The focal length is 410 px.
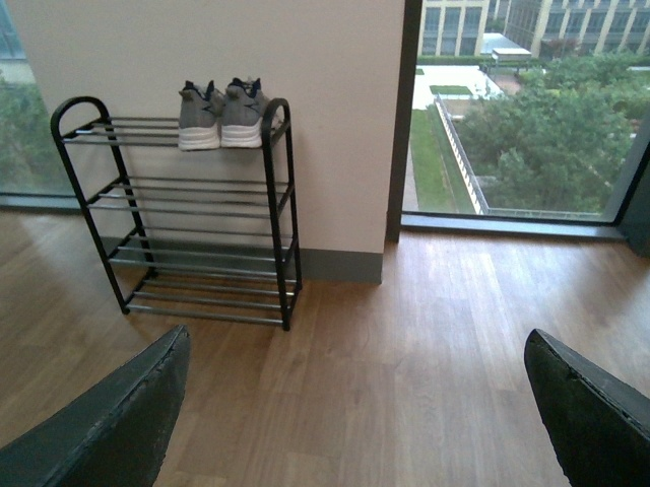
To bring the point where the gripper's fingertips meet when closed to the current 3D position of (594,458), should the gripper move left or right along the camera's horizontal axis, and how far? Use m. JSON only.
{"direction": "right", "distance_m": 0.044}

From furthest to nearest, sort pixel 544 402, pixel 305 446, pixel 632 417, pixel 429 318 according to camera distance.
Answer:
pixel 429 318 > pixel 305 446 > pixel 544 402 > pixel 632 417

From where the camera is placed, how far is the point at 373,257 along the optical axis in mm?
1168

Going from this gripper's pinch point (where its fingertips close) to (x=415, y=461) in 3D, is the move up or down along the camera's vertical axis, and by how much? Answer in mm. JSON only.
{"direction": "down", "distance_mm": 397}

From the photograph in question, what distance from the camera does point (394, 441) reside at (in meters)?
0.823

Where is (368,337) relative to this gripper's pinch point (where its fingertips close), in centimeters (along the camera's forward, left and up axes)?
(96.5, -10.5, -21.2)

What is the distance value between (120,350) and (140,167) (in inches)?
19.24

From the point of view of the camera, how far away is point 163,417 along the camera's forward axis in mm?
86

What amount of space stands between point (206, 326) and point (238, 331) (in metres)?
0.092

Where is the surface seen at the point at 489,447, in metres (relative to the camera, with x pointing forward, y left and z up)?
(0.805, -0.329, -0.402)

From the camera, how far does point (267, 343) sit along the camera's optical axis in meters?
1.054

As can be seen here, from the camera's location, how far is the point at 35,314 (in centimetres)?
118.8

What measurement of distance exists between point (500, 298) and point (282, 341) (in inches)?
25.37

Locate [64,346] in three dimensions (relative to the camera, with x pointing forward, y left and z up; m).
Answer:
(1.081, 0.704, -0.265)

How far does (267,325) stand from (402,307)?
386 millimetres

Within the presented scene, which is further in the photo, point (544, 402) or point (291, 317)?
point (291, 317)

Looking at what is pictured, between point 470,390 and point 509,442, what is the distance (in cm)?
13.4

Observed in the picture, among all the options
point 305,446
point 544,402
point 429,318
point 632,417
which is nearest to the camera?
point 632,417

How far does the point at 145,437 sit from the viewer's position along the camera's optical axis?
0.080 m

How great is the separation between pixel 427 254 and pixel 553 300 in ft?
1.325

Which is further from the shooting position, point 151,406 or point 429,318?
point 429,318

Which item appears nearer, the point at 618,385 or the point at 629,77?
the point at 618,385

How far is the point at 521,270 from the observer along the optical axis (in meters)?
1.300

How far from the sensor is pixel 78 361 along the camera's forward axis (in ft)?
3.403

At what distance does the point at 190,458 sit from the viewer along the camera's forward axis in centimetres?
81.0

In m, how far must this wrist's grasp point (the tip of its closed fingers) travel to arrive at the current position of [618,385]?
0.054

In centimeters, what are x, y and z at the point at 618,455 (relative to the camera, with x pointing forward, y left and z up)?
(7.2, -5.3, -3.7)
